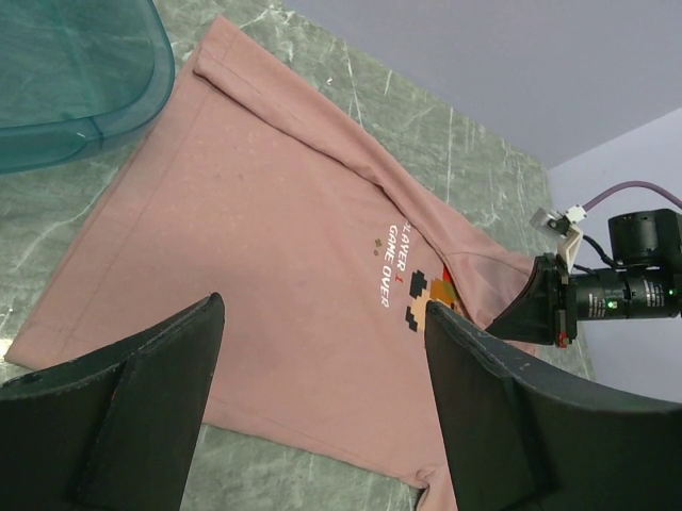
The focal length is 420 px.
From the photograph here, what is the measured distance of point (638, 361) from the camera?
0.742 meters

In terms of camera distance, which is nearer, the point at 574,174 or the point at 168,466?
the point at 168,466

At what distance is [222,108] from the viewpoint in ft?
1.383

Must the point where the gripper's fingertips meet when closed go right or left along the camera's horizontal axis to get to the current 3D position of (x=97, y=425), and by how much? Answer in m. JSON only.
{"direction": "left", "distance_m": 0.037}

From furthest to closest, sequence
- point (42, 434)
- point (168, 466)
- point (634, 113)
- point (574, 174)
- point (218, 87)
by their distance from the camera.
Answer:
point (574, 174), point (634, 113), point (218, 87), point (168, 466), point (42, 434)

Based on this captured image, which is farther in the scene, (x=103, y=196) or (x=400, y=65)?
(x=400, y=65)

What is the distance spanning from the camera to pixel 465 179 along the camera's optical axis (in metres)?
0.686

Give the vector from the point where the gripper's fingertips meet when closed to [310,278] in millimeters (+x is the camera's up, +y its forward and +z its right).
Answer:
(-3, 276, -23)

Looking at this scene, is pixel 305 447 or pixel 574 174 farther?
pixel 574 174

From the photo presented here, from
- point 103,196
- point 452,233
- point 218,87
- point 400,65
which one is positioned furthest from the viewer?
point 400,65

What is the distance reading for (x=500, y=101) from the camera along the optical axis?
737 mm

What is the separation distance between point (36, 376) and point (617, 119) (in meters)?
0.977

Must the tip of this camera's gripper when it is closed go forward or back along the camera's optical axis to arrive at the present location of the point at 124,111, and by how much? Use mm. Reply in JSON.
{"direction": "forward", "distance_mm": 121}

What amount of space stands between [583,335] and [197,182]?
0.760 meters

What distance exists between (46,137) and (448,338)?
0.818ft

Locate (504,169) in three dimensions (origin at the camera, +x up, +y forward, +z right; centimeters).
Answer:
(16.9, 79.3, 31.5)

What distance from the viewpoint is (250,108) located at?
1.445 ft

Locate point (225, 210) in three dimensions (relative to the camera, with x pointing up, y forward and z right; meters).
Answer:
(0.045, 0.388, -0.106)

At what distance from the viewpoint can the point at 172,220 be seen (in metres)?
0.353

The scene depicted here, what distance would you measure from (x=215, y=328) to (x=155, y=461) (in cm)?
5.0

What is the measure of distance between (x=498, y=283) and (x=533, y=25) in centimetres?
37.8

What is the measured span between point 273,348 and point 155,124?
228 mm

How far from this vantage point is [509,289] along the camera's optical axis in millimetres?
658

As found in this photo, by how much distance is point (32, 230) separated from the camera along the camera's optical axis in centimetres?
29.0

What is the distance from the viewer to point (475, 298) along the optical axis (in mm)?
594

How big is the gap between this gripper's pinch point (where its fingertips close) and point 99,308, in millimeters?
227

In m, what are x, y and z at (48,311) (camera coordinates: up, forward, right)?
(-0.036, 0.281, -0.198)
